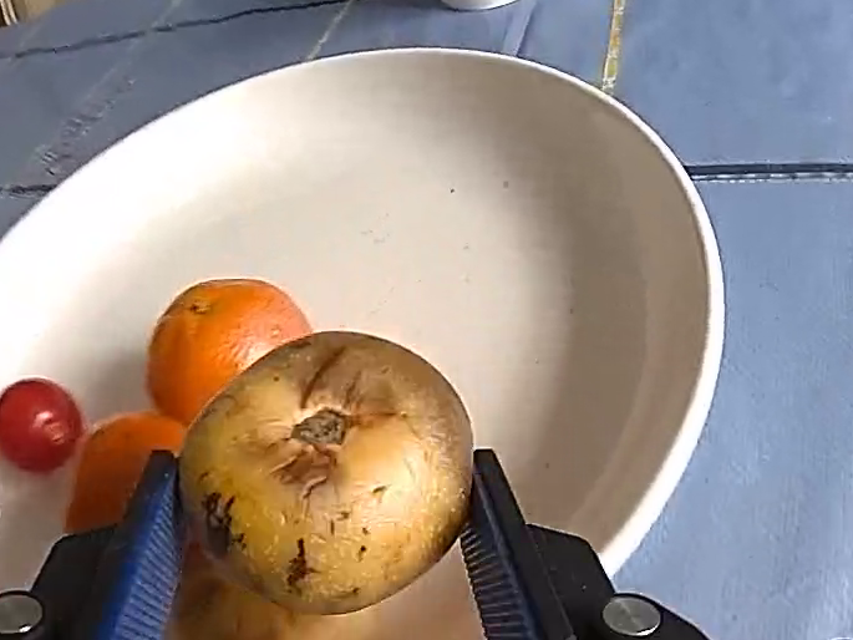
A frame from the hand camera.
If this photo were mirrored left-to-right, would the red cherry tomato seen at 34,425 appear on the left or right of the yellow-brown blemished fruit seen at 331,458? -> Right.
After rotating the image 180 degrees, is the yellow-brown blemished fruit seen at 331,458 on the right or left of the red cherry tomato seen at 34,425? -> Left.
